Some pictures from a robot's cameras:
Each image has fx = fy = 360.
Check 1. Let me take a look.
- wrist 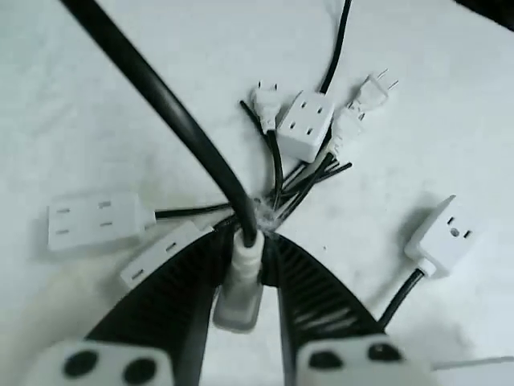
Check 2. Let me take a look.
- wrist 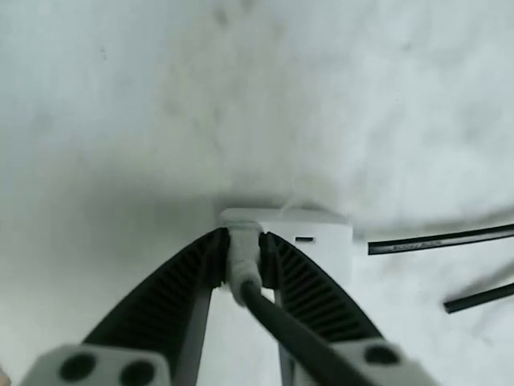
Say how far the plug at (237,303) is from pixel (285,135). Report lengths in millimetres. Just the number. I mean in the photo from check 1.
146
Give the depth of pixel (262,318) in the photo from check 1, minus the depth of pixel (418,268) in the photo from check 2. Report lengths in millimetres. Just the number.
60
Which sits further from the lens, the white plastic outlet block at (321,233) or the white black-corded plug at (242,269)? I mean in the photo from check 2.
white plastic outlet block
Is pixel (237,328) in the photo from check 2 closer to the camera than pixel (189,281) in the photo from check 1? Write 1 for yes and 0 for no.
0
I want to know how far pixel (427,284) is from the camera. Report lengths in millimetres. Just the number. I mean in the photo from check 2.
146
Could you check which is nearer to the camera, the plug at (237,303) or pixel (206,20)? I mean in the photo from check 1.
plug at (237,303)
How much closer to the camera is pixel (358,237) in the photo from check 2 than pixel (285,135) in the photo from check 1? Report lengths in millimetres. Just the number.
105
